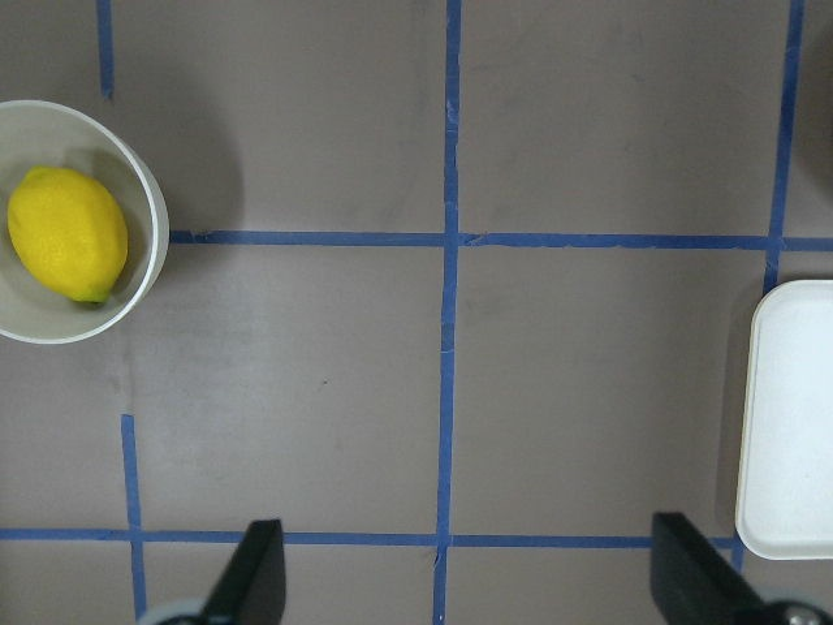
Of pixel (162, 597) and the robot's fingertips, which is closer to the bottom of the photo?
pixel (162, 597)
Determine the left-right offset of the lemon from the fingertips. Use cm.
left by 23.8
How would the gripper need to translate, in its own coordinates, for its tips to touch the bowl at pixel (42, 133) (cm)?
left by 26.5, up by 15.0 and forward by 26.1
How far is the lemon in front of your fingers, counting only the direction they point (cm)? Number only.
23.7
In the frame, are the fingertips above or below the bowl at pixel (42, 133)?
below
